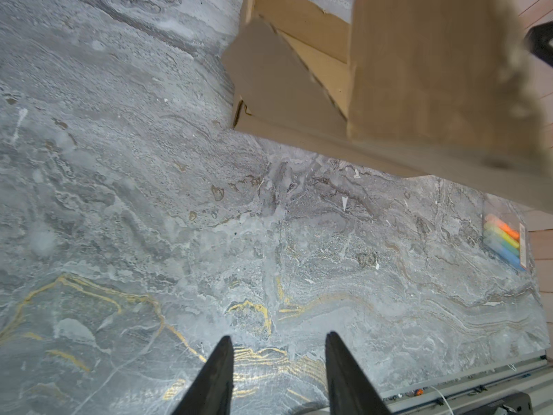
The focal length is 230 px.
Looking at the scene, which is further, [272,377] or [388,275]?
[388,275]

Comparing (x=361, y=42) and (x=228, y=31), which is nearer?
(x=361, y=42)

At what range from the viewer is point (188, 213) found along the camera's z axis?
228mm

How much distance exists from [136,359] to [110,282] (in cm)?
6.2

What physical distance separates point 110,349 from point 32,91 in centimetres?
20.8

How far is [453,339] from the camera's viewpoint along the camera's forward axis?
35.1cm

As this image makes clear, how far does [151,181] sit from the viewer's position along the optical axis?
8.67 inches

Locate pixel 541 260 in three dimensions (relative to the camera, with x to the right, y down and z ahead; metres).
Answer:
(0.643, 0.121, 0.553)

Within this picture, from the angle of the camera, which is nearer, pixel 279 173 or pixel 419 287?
pixel 279 173

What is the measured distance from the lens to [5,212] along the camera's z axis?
175 millimetres

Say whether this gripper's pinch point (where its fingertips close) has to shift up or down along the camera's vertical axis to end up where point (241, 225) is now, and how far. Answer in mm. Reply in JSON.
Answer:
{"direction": "up", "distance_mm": 35}

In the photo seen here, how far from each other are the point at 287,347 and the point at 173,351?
0.364 feet

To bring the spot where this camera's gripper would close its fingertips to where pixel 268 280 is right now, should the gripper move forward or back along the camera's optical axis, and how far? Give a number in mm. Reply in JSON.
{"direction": "forward", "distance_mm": 155}

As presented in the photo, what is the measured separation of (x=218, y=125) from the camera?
10.22 inches

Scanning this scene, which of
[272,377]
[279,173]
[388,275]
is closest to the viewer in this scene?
[272,377]

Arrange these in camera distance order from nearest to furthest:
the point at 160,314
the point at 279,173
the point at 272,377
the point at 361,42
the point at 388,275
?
the point at 361,42 < the point at 160,314 < the point at 272,377 < the point at 279,173 < the point at 388,275

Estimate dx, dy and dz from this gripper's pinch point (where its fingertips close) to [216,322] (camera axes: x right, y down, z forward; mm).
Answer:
(-57, 48, 126)

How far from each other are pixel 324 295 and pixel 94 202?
0.801ft

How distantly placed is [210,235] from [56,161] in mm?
136

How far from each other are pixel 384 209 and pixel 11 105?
409 millimetres

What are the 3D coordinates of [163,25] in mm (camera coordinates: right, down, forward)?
(-122, -183, 257)

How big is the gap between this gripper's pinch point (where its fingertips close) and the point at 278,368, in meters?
0.172

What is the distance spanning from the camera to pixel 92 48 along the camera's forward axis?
0.223 metres

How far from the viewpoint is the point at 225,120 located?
0.264 m

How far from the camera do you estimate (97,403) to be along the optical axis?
17.3 cm

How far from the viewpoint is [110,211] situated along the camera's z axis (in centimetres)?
20.2

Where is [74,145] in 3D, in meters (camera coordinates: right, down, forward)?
(-0.172, -0.049, 0.201)
